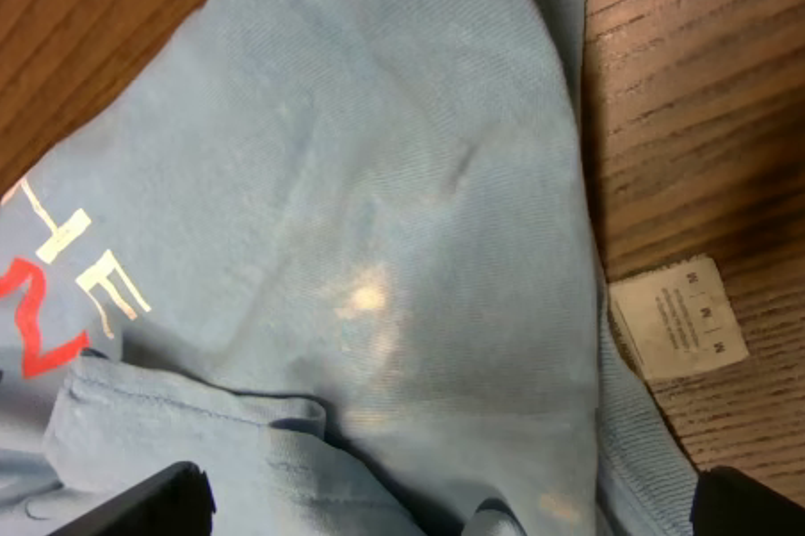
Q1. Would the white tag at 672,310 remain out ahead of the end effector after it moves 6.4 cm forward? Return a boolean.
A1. False

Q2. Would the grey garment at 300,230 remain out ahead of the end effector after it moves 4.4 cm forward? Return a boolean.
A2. True

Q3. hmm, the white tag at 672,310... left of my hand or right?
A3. right

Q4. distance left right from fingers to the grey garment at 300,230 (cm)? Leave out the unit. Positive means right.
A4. -4.1

